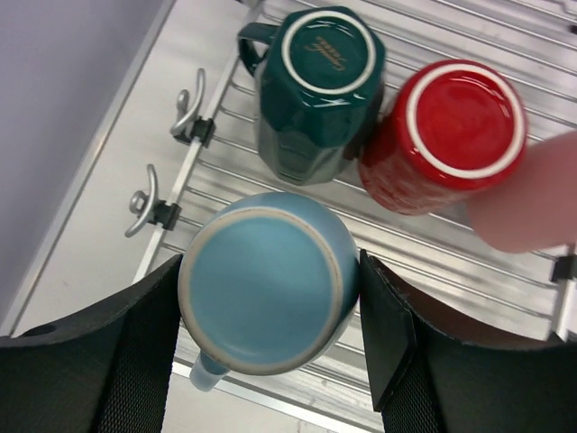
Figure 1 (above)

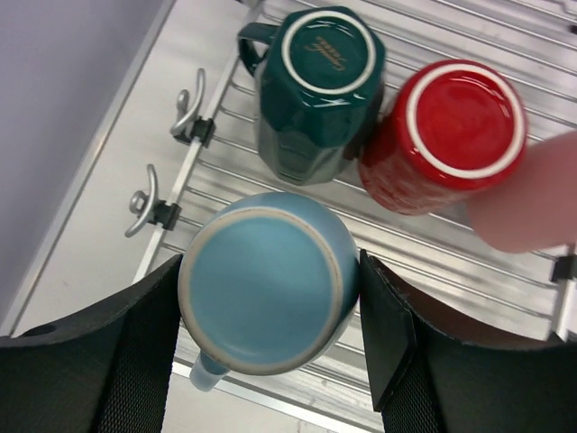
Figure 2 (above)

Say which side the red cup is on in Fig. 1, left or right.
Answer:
right
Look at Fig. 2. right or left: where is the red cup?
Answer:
right
